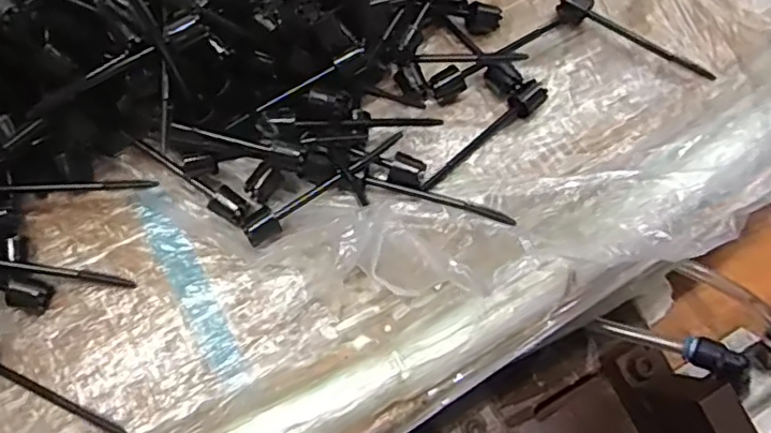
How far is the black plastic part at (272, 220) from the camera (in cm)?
30.5
